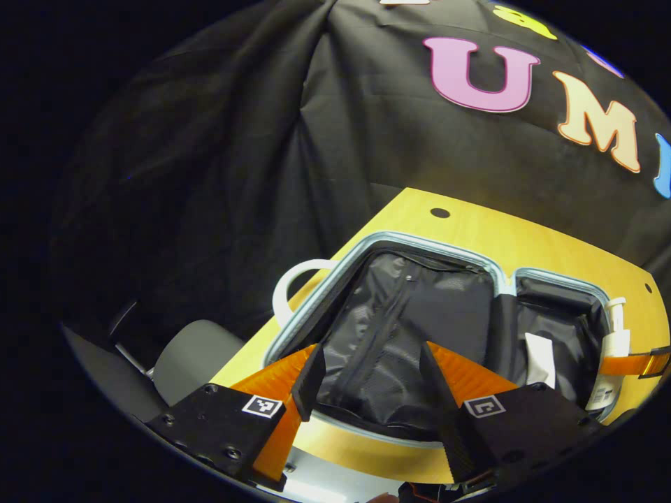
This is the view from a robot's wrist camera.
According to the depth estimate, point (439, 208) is 558mm from the camera.
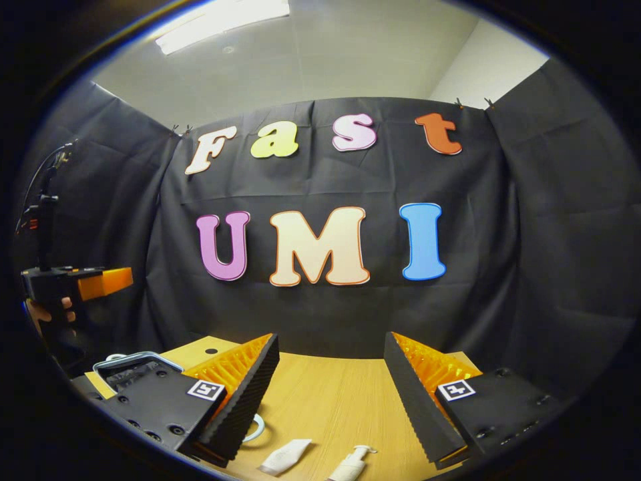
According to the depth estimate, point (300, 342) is 789mm from the camera.
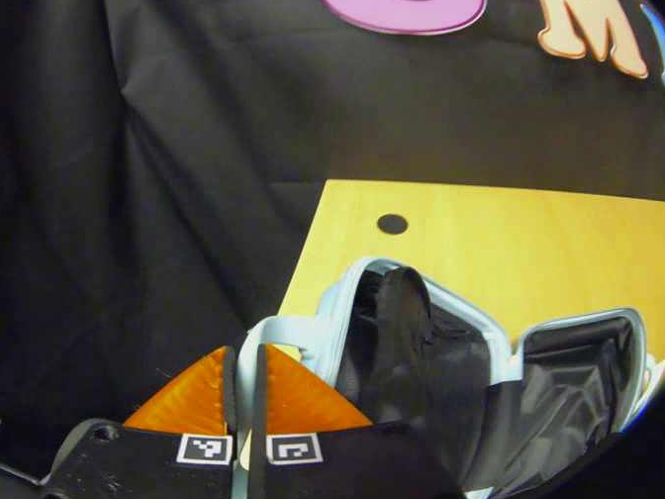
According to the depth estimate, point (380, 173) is 599mm from the camera.
